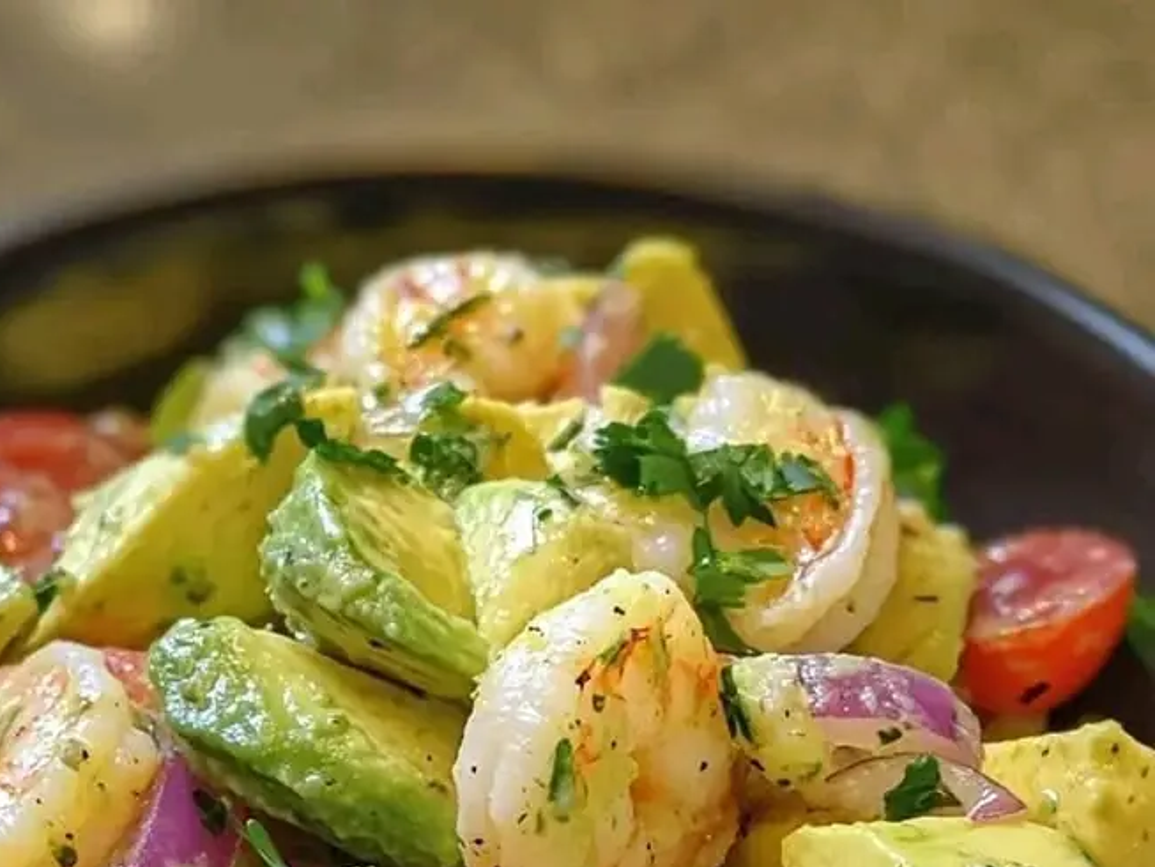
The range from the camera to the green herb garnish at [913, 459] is four hundred twenty millimetres.
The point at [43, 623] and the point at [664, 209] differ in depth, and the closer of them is the point at [43, 623].
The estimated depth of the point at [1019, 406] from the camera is four hundred thirty-eight millimetres.
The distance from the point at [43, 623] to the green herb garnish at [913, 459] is one hundred fifteen millimetres.
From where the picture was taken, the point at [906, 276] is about four hundred forty-three millimetres away.
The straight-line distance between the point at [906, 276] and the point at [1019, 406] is twenty-three millimetres.
